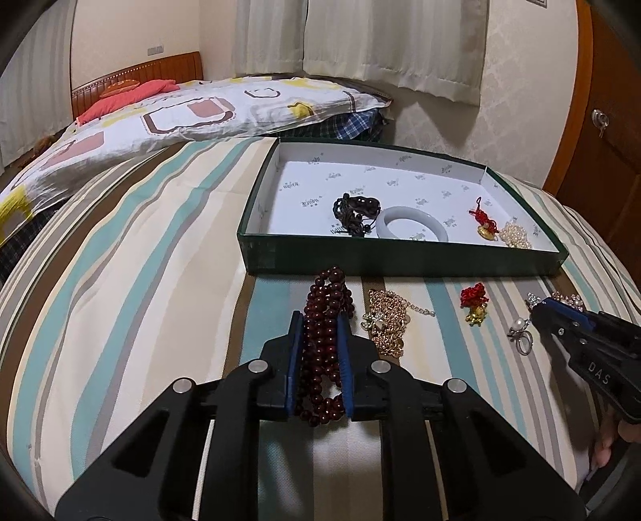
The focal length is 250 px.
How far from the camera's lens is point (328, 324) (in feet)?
0.393

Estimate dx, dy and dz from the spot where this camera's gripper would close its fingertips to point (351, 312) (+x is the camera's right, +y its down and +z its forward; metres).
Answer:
(0.019, -0.003, 0.015)

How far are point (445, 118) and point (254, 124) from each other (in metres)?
0.713

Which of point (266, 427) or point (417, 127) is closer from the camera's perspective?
point (266, 427)

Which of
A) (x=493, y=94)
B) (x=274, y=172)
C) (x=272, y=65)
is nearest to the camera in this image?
(x=274, y=172)

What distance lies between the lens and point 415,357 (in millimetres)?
131

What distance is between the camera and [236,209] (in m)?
0.226

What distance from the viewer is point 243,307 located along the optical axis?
0.488 ft

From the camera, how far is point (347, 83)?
0.920 metres

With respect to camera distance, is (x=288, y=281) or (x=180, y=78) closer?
(x=288, y=281)

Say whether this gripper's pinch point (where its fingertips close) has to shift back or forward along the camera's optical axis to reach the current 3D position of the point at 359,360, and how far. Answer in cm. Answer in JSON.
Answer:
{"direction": "back", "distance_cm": 5.1}

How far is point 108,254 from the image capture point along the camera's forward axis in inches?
6.65

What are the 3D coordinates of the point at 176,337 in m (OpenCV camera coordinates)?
(-0.088, 0.048, 0.127)

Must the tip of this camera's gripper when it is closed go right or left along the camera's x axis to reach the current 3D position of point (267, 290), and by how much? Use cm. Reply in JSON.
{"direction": "left", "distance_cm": 3.5}

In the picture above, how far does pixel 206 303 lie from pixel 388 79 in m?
1.019

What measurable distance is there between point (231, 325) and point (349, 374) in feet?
0.297

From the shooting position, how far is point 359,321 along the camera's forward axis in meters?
0.148

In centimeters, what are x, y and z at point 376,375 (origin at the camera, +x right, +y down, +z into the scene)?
(1.7, 3.7, 7.0)

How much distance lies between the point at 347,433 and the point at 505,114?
3.292 ft

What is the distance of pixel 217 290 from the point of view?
156 mm

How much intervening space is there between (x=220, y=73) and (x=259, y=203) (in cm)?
236.3

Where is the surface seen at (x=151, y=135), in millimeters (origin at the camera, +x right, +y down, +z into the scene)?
(-391, -283, 417)

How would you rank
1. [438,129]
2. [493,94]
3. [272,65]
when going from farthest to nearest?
[272,65] → [438,129] → [493,94]

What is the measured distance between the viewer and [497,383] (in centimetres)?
11.4

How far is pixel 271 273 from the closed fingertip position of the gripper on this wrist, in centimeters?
5.8

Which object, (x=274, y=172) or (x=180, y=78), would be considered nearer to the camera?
(x=274, y=172)

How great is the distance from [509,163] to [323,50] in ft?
3.126
